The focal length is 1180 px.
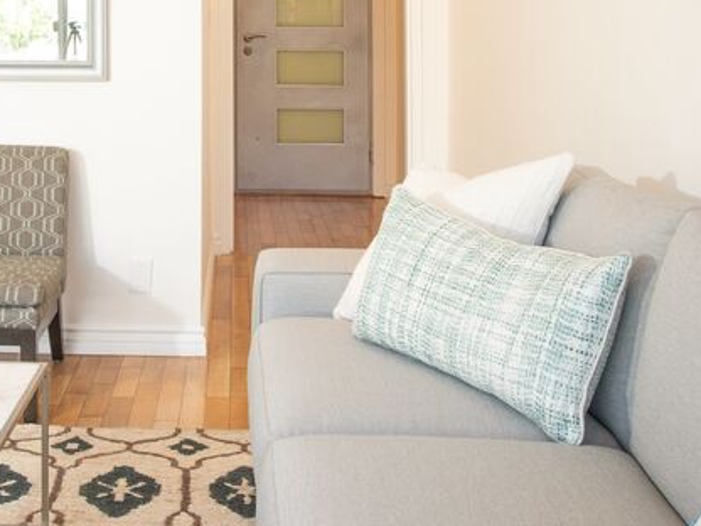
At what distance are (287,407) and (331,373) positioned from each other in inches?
6.8

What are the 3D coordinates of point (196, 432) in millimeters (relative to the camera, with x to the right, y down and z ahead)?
(-446, 484, 3396)

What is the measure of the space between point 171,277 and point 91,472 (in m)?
1.40

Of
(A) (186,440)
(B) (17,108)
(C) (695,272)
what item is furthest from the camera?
(B) (17,108)

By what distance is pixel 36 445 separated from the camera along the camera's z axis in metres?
3.12

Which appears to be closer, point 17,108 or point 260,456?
point 260,456

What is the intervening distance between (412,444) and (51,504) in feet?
3.54

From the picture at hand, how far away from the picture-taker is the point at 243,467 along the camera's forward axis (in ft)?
10.2

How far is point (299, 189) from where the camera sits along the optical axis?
843cm

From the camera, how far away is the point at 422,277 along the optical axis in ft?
7.99

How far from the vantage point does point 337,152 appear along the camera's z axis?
8.38 m

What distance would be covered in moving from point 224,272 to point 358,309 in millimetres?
3526

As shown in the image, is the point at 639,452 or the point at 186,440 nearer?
the point at 639,452

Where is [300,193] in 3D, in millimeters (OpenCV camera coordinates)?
(-369, -499, 8469)

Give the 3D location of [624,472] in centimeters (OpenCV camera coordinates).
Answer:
(42, 33, 200)

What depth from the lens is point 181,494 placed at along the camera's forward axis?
288 cm

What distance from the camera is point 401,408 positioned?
7.28ft

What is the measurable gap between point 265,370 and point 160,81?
1.95 metres

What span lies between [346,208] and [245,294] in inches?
97.8

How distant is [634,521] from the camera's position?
1.77m

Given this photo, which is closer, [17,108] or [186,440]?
[186,440]

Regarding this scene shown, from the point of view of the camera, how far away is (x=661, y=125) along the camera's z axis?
3.11 meters

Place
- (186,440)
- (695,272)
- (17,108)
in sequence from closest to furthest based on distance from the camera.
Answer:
(695,272) < (186,440) < (17,108)
